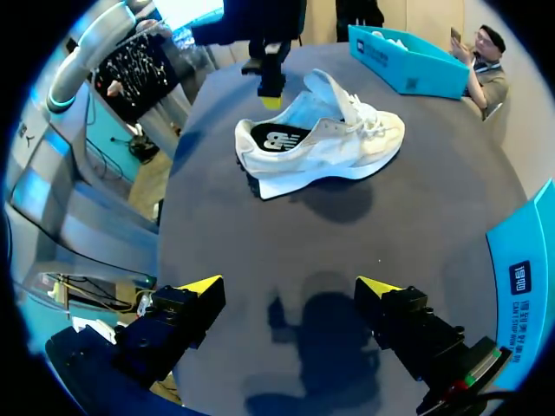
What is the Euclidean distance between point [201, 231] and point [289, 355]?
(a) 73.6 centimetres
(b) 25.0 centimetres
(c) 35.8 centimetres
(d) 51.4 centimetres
b
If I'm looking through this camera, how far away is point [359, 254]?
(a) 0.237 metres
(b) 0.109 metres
a
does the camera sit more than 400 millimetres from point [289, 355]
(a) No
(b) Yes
a
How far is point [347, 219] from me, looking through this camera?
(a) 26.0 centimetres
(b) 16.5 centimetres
a
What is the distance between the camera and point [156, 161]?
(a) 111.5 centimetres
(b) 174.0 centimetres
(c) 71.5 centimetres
b
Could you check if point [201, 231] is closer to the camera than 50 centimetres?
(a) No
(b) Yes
b
